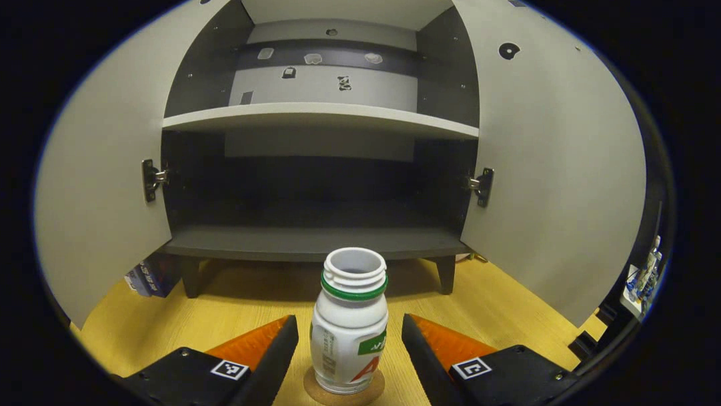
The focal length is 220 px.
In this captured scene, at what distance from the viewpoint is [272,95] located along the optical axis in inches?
17.23

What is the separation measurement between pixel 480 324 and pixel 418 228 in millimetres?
226

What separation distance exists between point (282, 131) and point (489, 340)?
61.0 centimetres

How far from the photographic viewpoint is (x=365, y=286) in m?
0.10

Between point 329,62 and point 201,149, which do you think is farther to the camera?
point 329,62

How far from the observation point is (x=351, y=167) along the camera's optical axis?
48.6cm

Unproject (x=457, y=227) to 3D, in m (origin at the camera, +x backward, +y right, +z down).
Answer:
(-0.329, 0.162, 0.044)

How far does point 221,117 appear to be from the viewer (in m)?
0.19

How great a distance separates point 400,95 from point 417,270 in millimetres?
496

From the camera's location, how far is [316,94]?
0.46 m

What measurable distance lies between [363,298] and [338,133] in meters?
0.43

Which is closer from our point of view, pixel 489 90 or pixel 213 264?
pixel 489 90

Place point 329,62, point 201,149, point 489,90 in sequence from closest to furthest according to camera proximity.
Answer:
1. point 489,90
2. point 201,149
3. point 329,62

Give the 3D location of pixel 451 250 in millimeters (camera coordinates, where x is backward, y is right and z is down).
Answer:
(-281, 133, 76)

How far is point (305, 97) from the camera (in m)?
0.46

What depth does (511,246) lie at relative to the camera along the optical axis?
208mm

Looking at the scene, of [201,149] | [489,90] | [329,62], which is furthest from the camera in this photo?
[329,62]

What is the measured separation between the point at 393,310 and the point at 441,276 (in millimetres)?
111

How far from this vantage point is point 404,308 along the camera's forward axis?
31.0 cm

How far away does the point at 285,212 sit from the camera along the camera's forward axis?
38.0 cm

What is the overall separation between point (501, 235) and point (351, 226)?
0.746ft

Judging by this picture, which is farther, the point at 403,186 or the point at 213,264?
the point at 403,186

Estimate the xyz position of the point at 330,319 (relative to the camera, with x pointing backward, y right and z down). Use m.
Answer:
(-0.105, -0.017, 0.076)
